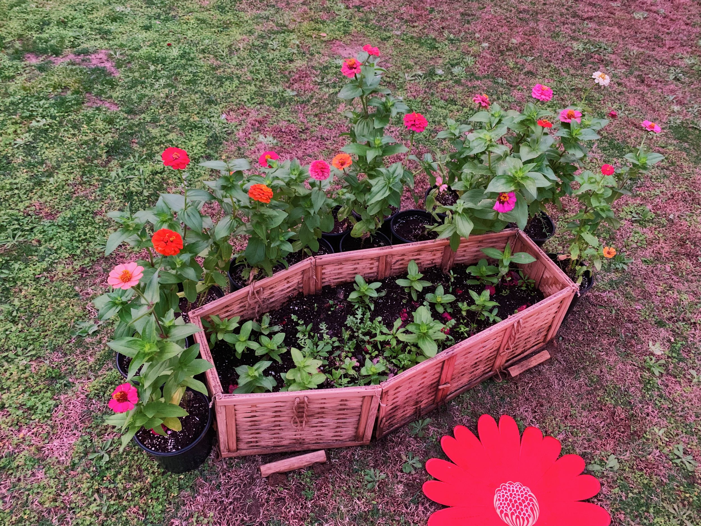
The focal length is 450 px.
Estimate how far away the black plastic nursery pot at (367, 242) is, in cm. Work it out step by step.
Opposite edges: (339, 247), (390, 241)
Physical size ~ 34.3 cm
Size in pixels = sqrt((390 - 339)**2 + (247 - 241)**2) = 51 px
Depth = focal length * physical size / size in pixels = 450 * 34.3 / 51 = 302.6 cm
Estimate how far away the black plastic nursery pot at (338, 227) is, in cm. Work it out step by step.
Opposite edges: (339, 205), (335, 251)
Physical size ~ 30.8 cm
Size in pixels = sqrt((339 - 335)**2 + (251 - 205)**2) = 46 px
Depth = focal length * physical size / size in pixels = 450 * 30.8 / 46 = 301.3 cm
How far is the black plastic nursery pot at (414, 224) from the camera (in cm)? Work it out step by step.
Opposite edges: (390, 222), (436, 222)
Physical size ~ 31.6 cm
Size in pixels = 436 - 390 = 46 px
Depth = focal length * physical size / size in pixels = 450 * 31.6 / 46 = 309.1 cm
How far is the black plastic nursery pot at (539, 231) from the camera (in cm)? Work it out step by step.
Opposite edges: (530, 237), (550, 218)
Physical size ~ 19.8 cm
Size in pixels = sqrt((550 - 530)**2 + (237 - 218)**2) = 28 px
Depth = focal length * physical size / size in pixels = 450 * 19.8 / 28 = 318.2 cm
